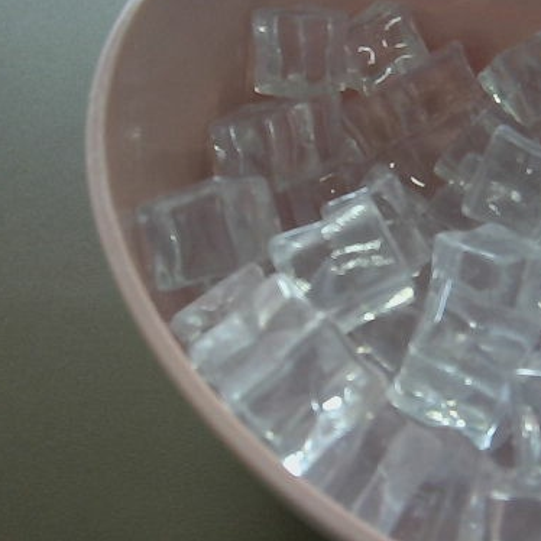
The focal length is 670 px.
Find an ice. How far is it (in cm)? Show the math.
Position in the image: (207, 227)
Edges: (192, 186), (225, 276)
Apparent size = √((225 - 192)² + (276 - 186)²) = 96 px
Actual size ≈ 2.0 cm
Depth = focal length × actual size / apparent size = 670 × 2.0 / 96 = 14.0 cm
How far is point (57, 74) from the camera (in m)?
0.264
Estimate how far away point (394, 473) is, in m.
0.124
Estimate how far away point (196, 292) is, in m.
0.140
